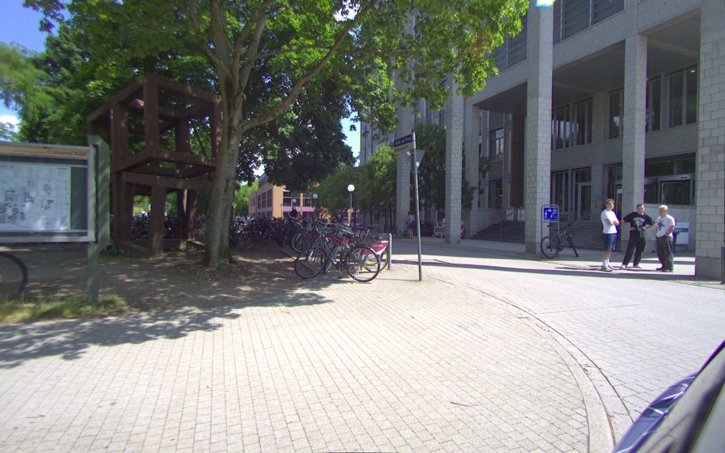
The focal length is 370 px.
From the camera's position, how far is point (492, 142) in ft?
102

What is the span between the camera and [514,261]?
37.1ft

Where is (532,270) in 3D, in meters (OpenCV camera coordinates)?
(4.52, 1.21, 9.67)

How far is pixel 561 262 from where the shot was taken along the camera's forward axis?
11.6 metres

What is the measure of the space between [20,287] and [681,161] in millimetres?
31600

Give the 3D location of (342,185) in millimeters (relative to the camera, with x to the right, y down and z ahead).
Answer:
(-1796, -4303, 45190)

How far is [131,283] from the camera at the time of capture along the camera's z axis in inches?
259

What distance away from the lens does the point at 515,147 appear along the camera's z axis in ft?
99.7

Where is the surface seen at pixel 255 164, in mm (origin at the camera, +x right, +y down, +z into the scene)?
(-6143, -3348, 22551)

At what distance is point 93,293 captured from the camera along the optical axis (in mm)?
5092

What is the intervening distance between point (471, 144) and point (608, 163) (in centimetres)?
817

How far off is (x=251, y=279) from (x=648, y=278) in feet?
29.9

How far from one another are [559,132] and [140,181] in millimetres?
25984

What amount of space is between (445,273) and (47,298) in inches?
284

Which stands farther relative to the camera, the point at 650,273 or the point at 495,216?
the point at 495,216

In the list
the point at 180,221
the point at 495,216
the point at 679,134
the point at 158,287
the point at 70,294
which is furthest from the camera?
the point at 495,216

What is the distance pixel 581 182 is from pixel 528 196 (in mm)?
13222

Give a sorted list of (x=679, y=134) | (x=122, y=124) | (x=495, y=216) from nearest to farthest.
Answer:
(x=122, y=124) → (x=679, y=134) → (x=495, y=216)

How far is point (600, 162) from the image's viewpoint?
22.8 m

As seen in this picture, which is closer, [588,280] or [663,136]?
[588,280]

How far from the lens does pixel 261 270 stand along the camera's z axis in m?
8.04

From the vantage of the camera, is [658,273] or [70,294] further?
[658,273]

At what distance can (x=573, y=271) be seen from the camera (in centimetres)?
979
